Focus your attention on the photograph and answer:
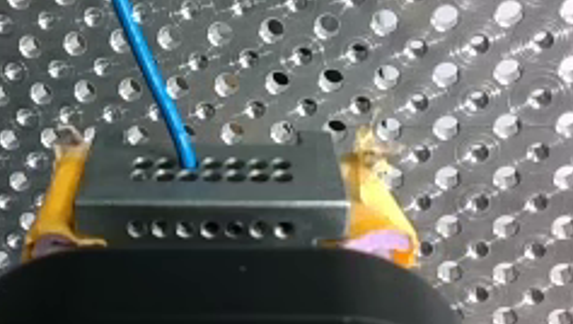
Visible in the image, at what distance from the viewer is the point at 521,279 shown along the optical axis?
0.951ft

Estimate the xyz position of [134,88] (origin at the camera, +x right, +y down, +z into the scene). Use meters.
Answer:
(-0.060, -0.029, 0.282)

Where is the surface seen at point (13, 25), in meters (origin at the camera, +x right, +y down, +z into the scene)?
(-0.108, -0.054, 0.277)

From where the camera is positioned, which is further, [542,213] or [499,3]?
[542,213]

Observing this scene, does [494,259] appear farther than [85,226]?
Yes

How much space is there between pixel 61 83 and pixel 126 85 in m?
0.028

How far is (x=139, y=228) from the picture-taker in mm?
115

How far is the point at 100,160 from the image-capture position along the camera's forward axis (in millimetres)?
122

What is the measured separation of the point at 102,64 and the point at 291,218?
0.187m

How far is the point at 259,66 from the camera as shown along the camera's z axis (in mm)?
269

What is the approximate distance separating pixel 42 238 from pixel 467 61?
0.597 ft

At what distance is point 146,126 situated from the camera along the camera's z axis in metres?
0.287

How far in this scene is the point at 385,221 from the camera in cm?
12.1

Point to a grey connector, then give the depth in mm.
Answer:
[206,187], 116 mm

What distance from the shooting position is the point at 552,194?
273mm

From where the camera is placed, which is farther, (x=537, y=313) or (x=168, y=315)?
(x=537, y=313)

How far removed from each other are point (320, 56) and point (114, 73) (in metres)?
0.081

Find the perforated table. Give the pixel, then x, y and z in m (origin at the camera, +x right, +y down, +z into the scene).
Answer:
[482, 15], at (0.065, -0.049, 0.250)

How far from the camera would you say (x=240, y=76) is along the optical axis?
0.272 metres
